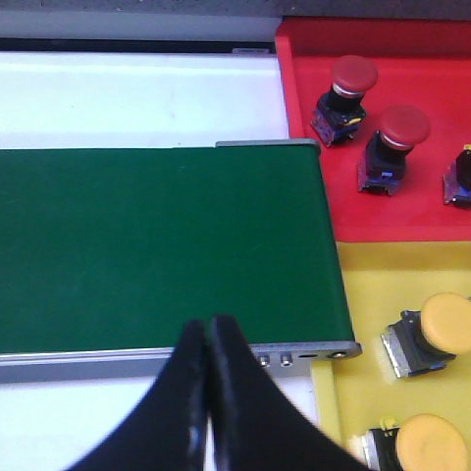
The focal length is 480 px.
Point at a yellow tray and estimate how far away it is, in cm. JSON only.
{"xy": [391, 277], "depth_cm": 38.7}
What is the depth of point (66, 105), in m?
0.468
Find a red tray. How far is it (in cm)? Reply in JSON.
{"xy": [458, 71], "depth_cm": 50.4}
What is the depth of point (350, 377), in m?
0.349
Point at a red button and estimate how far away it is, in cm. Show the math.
Position in the image: (353, 73)
Opposite edges: (332, 74), (377, 74)
Apparent size = 377 - 332 = 45 px
Physical size ~ 3.6 cm
Depth = focal length * physical size / apparent size = 480 * 3.6 / 45 = 38.4 cm
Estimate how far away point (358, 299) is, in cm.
37.7
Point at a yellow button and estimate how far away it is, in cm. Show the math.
Position in the image: (430, 445)
Opposite edges: (396, 442), (464, 442)
Apparent size = 464 - 396 = 68 px
Physical size ~ 3.6 cm
Depth = focal length * physical size / apparent size = 480 * 3.6 / 68 = 25.4 cm
